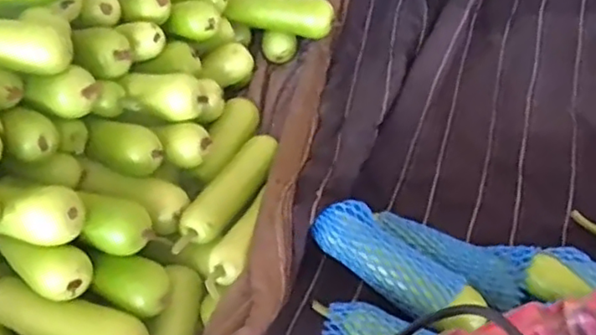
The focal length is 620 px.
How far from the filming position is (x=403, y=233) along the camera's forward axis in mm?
883

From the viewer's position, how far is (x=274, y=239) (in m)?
0.83

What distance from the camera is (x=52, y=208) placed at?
769mm

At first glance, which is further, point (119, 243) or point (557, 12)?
point (557, 12)

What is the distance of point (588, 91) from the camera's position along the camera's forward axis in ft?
3.31

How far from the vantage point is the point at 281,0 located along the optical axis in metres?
1.12

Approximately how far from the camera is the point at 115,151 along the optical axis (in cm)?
91.3

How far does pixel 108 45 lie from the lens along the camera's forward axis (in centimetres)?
94.2

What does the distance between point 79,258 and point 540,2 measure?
91.9 centimetres

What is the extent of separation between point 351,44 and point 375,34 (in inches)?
1.92

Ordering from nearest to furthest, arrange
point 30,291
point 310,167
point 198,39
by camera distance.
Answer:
point 30,291 → point 310,167 → point 198,39

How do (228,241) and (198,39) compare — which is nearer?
(228,241)

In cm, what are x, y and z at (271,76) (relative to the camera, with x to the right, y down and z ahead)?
(-4.9, -17.1, 117.1)

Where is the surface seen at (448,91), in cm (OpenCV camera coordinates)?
(25.8, -13.1, 106.4)

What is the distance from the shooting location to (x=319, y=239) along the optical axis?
0.85 meters

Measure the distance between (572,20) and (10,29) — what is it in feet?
3.01

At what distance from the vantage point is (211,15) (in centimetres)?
104.0

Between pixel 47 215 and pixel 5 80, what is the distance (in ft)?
0.71

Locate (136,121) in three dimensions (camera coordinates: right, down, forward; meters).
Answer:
(-0.243, -0.070, 0.941)

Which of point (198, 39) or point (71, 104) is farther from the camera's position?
point (198, 39)

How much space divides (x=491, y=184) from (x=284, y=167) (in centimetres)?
32.3

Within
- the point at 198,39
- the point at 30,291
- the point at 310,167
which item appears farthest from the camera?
the point at 198,39

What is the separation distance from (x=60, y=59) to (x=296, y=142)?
0.36 meters
